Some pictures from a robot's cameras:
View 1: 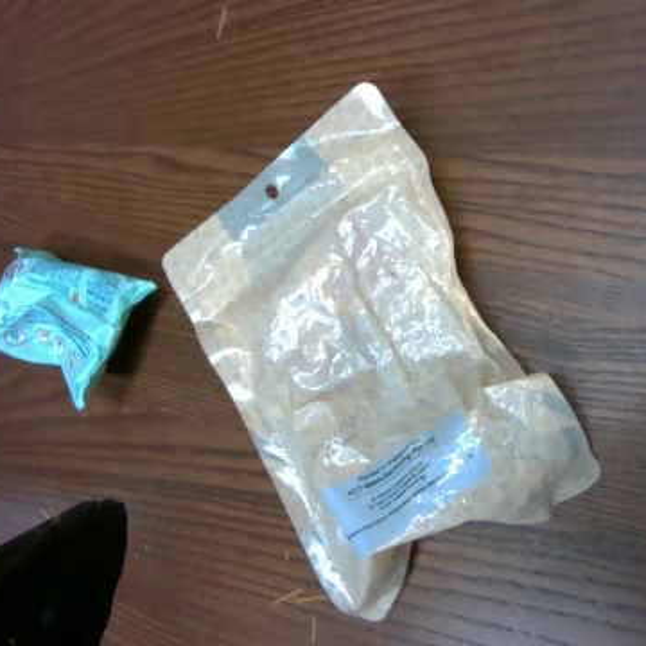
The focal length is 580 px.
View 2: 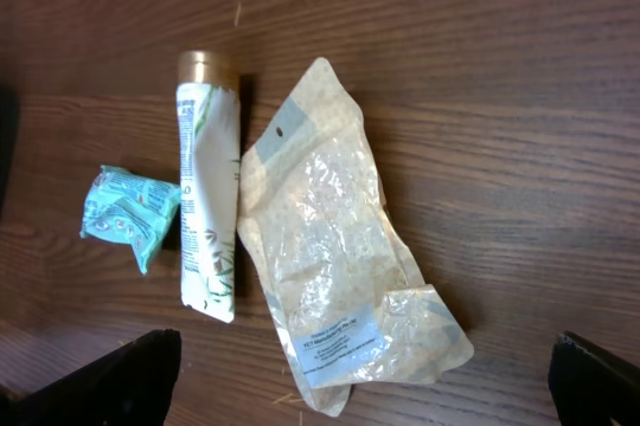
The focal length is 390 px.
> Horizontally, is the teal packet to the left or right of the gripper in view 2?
left
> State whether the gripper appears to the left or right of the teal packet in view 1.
right
